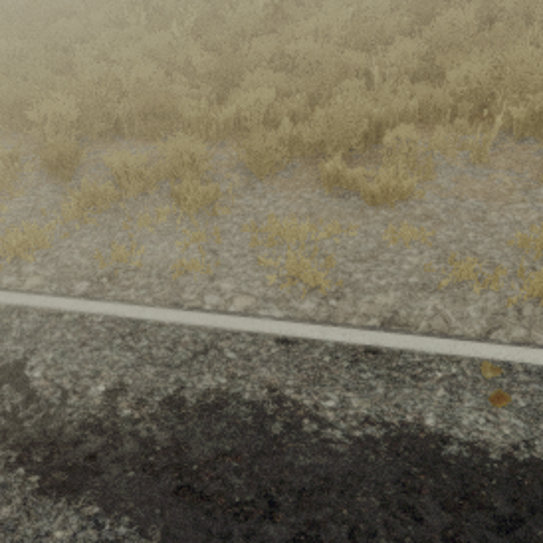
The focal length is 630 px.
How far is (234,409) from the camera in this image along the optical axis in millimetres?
4053

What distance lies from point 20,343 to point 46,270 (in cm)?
128

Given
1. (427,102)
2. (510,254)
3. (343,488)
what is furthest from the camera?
(427,102)

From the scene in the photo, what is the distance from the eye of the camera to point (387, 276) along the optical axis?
5464mm

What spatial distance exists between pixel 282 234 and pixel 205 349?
68.8 inches

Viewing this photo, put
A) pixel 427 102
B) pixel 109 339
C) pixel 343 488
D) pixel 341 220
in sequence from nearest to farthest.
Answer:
1. pixel 343 488
2. pixel 109 339
3. pixel 341 220
4. pixel 427 102

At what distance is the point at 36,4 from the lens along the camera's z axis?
1192 centimetres

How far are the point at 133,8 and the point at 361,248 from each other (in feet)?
24.0

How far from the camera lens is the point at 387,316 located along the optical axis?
16.5 feet

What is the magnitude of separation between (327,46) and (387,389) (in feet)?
18.6

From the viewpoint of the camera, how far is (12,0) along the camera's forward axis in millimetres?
13958

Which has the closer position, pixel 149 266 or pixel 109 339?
pixel 109 339

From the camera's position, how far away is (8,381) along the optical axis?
4.30 meters

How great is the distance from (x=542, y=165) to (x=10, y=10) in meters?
11.6

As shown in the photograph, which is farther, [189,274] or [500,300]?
[189,274]

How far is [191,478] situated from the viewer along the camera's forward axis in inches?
141

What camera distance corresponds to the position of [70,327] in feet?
15.8

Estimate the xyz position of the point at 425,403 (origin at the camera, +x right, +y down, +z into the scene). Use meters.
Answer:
(0.90, 0.83, 4.10)

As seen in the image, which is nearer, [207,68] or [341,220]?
[341,220]

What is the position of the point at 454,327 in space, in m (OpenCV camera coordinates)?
(1.25, 0.44, 4.90)

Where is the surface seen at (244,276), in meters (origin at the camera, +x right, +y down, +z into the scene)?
(-0.26, 0.06, 5.56)

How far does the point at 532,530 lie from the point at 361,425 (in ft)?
3.29

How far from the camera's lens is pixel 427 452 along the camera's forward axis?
3.77 metres
